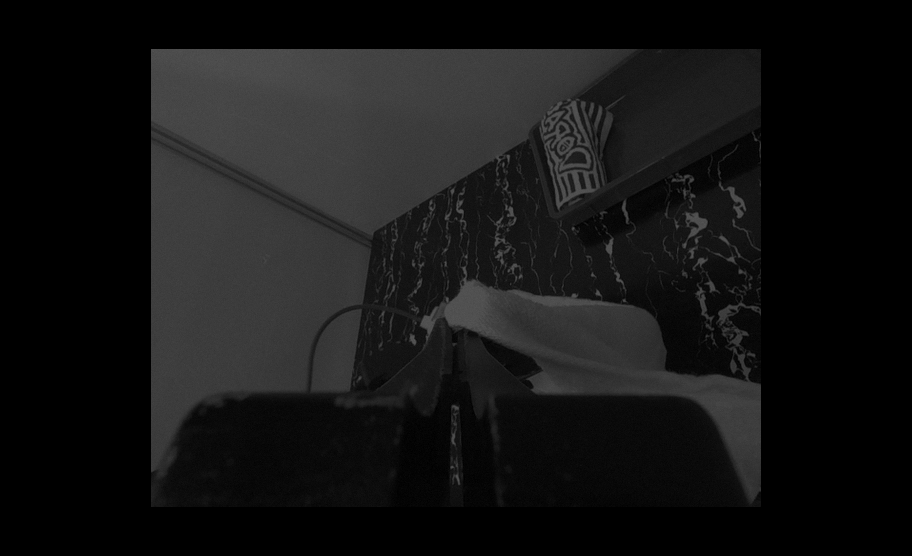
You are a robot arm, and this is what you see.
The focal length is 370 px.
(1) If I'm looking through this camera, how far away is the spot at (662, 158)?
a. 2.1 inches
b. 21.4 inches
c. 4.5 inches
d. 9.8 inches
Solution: b
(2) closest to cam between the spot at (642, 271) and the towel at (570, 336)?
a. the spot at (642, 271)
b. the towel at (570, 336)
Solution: b
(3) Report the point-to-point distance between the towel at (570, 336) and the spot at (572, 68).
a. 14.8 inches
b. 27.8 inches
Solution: b
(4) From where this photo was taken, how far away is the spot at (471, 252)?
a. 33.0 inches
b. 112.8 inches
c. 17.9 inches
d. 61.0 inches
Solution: a
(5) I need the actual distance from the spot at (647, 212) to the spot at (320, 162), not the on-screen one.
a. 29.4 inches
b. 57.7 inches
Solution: a
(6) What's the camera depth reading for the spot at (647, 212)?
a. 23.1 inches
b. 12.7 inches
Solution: a
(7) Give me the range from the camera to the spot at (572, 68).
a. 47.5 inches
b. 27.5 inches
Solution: b
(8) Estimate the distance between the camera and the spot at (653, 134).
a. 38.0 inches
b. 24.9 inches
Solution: b
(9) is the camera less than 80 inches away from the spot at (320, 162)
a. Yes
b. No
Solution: a
